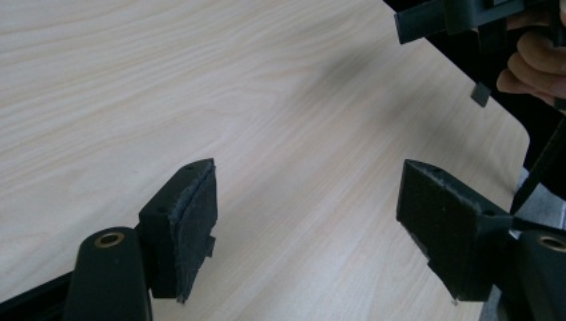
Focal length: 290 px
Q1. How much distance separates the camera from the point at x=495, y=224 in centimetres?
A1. 6.5 centimetres

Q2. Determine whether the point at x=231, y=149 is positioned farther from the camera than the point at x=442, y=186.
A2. Yes

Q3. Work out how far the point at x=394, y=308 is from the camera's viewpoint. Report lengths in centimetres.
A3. 19.4 centimetres

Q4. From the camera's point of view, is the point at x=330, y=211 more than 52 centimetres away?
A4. No

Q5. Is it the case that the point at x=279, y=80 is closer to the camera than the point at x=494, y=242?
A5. No

